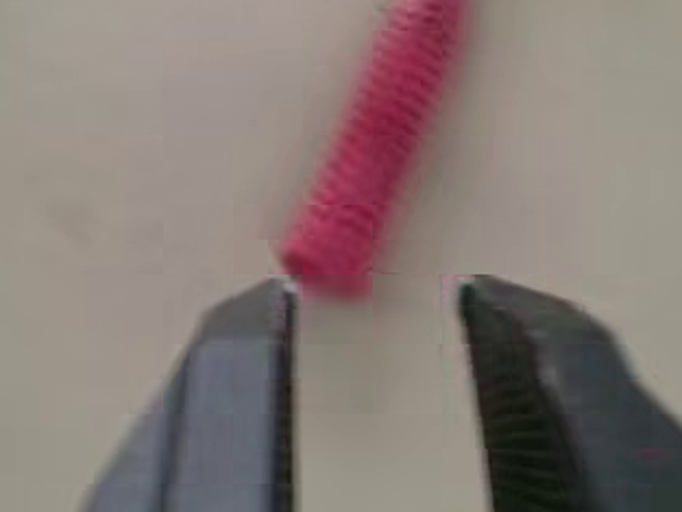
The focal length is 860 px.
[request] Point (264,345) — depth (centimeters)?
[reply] About 7.6 centimetres.
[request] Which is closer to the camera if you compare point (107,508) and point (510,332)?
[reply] That's point (107,508).
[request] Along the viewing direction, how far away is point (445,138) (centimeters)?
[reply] Somewhere near 23.6 centimetres.
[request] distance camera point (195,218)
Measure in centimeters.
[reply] Estimated at 22.6 centimetres.
